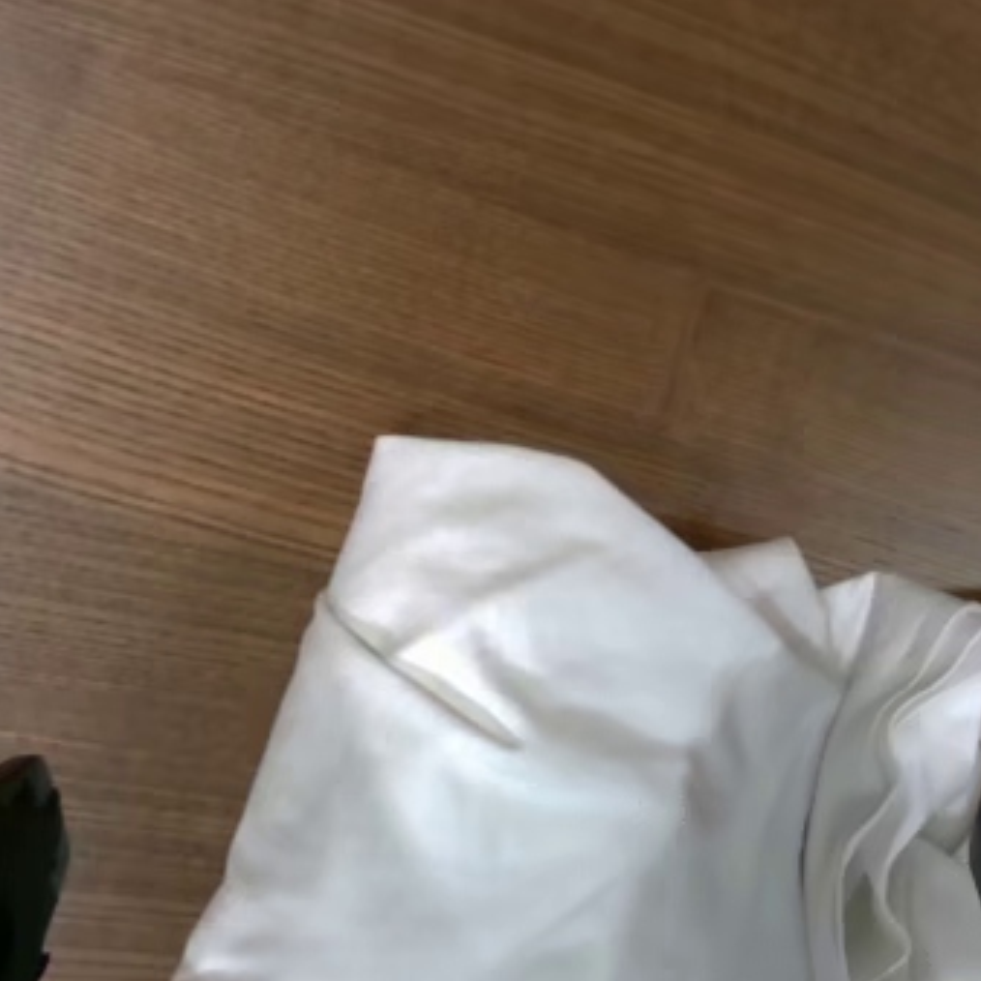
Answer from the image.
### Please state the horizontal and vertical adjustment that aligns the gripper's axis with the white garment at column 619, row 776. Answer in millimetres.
right: 24 millimeters and down: 99 millimeters

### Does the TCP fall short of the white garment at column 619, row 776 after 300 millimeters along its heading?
no

